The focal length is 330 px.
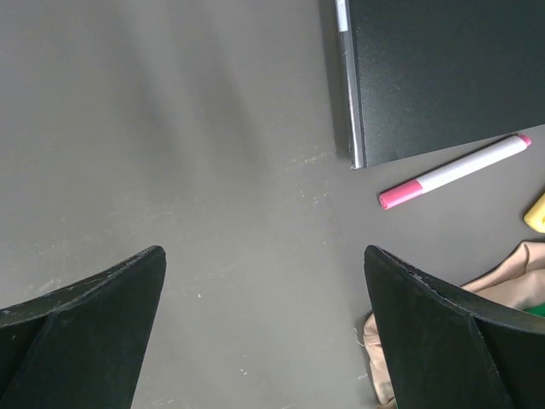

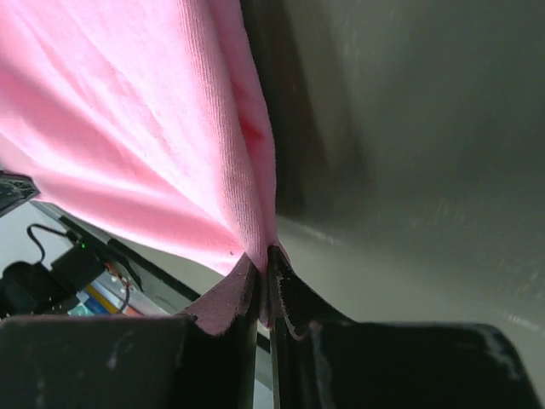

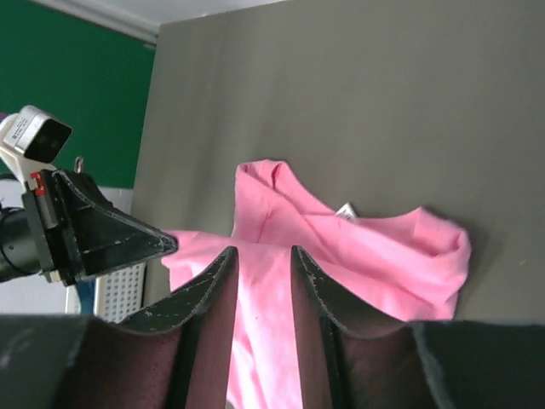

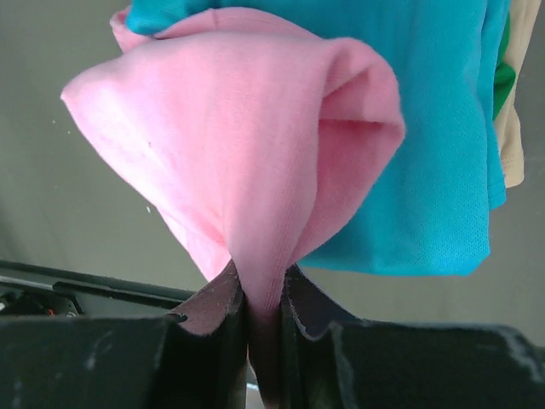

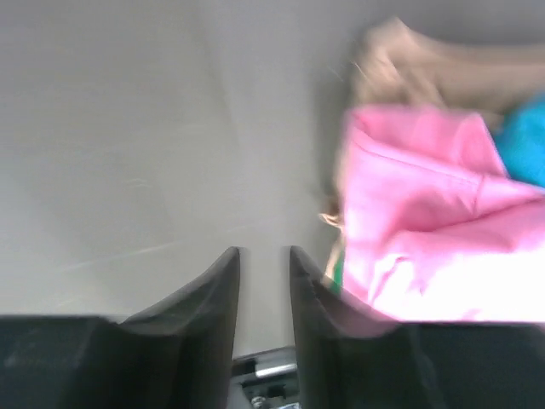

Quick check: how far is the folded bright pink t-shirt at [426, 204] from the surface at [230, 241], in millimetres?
146 mm

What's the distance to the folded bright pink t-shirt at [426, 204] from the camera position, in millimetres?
172 mm

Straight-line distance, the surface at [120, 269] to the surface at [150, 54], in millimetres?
169 mm

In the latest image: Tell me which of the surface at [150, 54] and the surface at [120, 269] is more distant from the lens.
the surface at [120, 269]

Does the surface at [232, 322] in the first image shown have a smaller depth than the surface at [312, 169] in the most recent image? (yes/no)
no

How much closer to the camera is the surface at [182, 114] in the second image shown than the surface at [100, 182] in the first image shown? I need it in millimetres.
92 mm

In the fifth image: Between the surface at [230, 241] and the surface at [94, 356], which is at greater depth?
the surface at [230, 241]

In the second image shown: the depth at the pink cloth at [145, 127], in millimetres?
143 mm

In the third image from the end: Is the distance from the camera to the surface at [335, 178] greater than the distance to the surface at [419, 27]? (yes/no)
yes

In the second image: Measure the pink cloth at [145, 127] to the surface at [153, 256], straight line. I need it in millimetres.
261 mm

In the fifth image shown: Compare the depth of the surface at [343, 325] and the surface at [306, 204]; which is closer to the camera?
the surface at [343, 325]

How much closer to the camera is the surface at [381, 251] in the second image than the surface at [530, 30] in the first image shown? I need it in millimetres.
79 mm

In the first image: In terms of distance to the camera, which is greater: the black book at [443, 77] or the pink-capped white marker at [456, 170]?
the pink-capped white marker

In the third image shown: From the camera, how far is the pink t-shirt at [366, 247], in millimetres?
238 mm

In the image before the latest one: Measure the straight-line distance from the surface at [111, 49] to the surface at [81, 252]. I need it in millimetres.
295 mm

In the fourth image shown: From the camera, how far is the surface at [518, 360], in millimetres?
32 mm

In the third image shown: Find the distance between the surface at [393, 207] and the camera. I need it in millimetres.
242 mm

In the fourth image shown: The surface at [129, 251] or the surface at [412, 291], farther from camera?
the surface at [129, 251]

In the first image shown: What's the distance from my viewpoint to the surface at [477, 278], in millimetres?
303 mm

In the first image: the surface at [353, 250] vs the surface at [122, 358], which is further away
the surface at [353, 250]

